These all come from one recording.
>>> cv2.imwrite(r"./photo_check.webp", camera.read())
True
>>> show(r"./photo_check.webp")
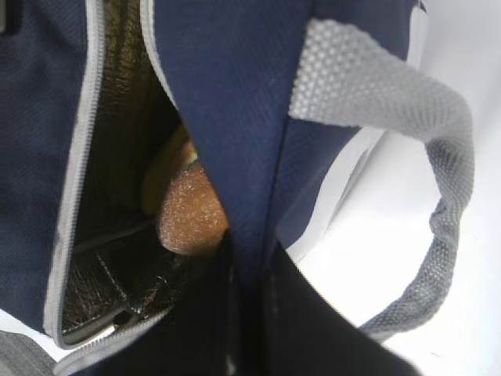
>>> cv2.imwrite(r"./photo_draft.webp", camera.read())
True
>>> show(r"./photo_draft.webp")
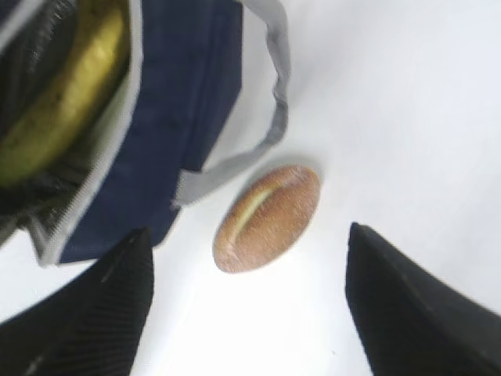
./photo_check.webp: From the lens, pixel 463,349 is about two hundred ninety-one millimetres away.
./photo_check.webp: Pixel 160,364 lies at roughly fifty-seven millimetres from the camera.
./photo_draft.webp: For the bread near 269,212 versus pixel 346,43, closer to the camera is the bread near 269,212.
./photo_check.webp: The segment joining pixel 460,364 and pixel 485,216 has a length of one hundred thirteen millimetres.
